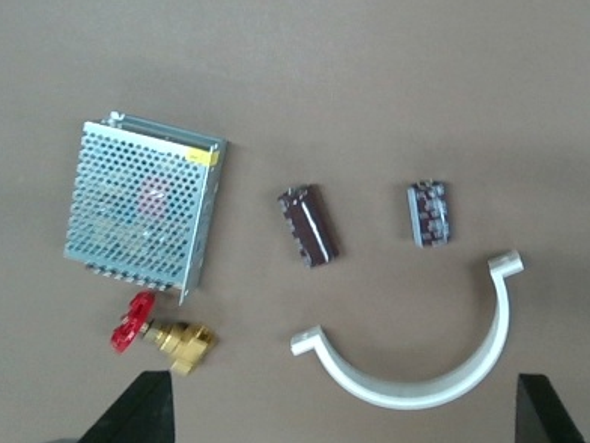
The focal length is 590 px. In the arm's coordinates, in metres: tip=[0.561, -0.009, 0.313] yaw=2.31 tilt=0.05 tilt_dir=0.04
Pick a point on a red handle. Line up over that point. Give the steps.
Red handle: at (133, 321)
Where the gripper would land: (382, 210)
Gap right in the image ≈ -0.199 m
Gap up in the image ≈ -0.081 m
Image right, in the arm's axes = (cos(yaw), sin(yaw)) = (cos(2.31), sin(2.31)) = (-0.674, 0.739)
Image up, in the arm's axes = (-sin(yaw), cos(yaw)) = (-0.739, -0.674)
Move = gap right * image right + gap up * image up = -0.199 * (-0.674, 0.739) + (-0.081) * (-0.739, -0.674) = (0.194, -0.092) m
New position = tip + move = (0.561, -0.009) + (0.194, -0.092) = (0.755, -0.101) m
Length of the move = sqrt(0.194^2 + (-0.092)^2) = 0.215 m
Already lined up (within 0.02 m)? 0.215 >= 0.02, so no
